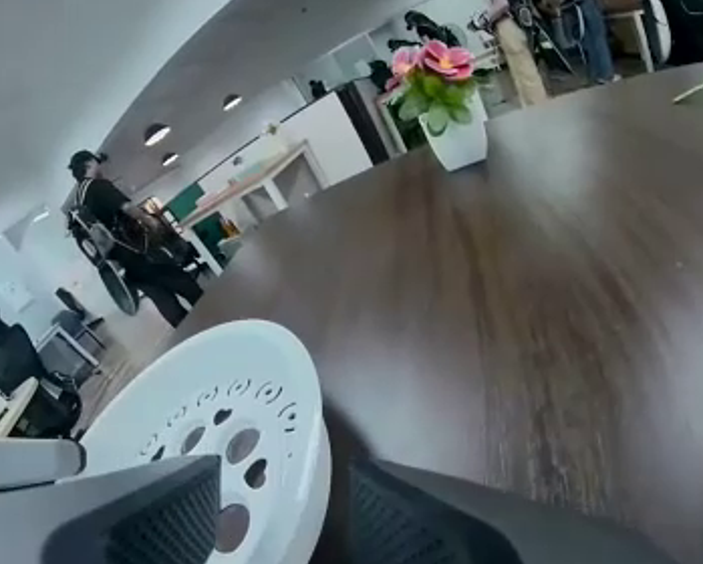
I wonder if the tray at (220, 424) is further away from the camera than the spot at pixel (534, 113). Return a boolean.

False

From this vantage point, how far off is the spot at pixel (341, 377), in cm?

Depth: 18.4 cm.

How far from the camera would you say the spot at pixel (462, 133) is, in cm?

Roughly 31.9 cm.

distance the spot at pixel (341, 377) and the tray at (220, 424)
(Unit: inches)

I'd say 3.5 in.

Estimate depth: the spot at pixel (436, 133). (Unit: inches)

11.9 in from the camera.

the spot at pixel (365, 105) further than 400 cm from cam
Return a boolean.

False

